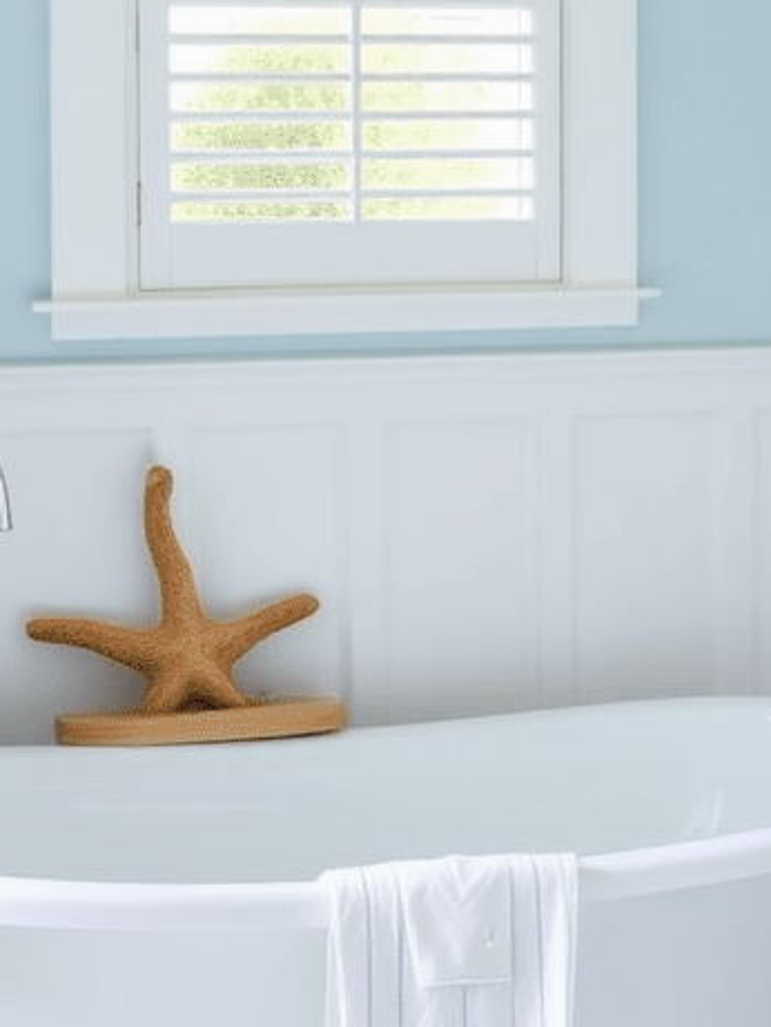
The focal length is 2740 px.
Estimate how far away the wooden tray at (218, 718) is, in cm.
354.5
